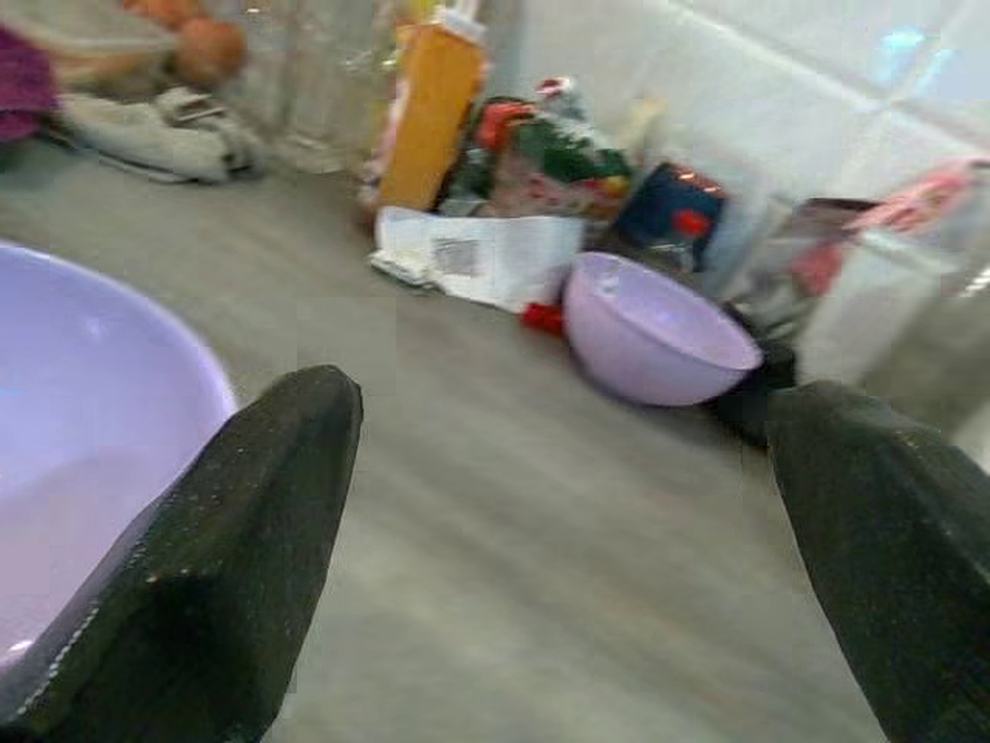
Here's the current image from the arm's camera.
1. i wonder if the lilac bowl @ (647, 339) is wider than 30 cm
No.
